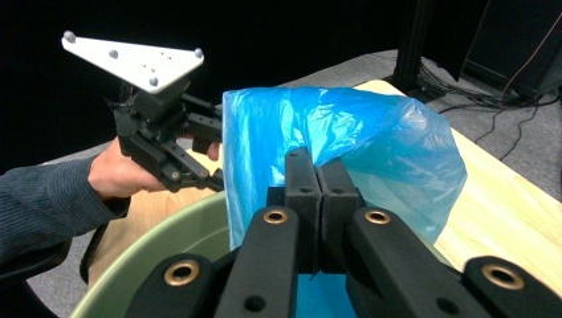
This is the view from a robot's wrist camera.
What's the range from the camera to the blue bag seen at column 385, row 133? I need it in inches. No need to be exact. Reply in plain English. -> 5 inches from the camera.
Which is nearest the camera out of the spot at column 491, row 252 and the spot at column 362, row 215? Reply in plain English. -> The spot at column 362, row 215 is nearer.
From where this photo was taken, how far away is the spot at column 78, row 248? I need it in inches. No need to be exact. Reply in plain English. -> 46 inches from the camera.
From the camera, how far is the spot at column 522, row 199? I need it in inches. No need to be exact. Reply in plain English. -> Looks like 15 inches.
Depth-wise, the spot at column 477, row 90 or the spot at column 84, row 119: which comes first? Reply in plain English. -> The spot at column 84, row 119 is nearer.
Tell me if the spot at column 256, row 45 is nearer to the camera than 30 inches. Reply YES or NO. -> NO.
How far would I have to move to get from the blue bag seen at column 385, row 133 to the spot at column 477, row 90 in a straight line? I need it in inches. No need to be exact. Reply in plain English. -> Around 64 inches.
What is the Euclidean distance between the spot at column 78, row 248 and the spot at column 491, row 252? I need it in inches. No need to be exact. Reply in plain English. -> Approximately 55 inches.
